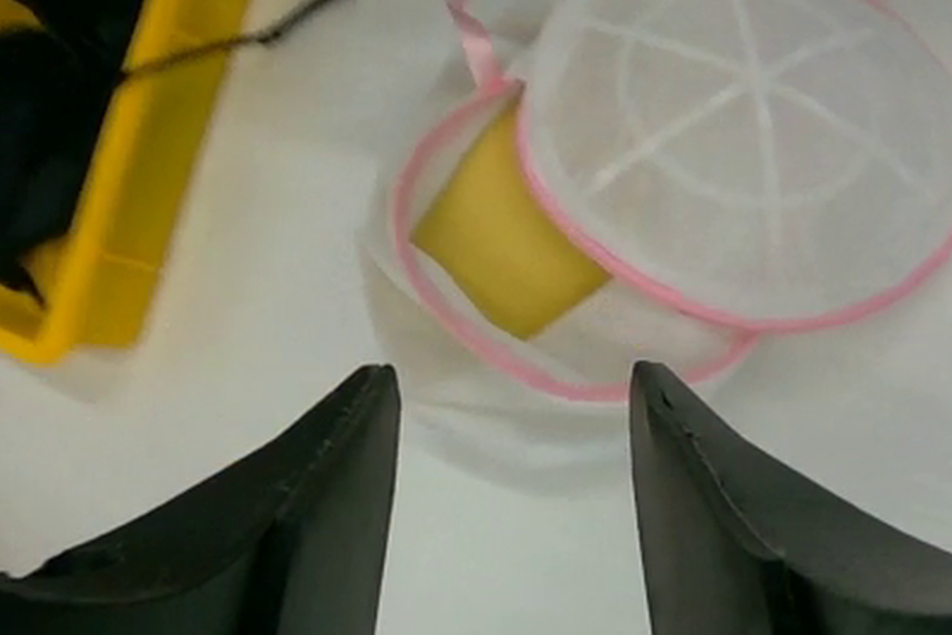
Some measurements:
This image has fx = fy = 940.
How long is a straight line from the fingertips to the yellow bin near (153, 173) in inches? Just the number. 15.8
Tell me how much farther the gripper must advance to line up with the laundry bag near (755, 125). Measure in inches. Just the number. 6.2
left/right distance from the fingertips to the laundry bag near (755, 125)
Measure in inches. right 3.2
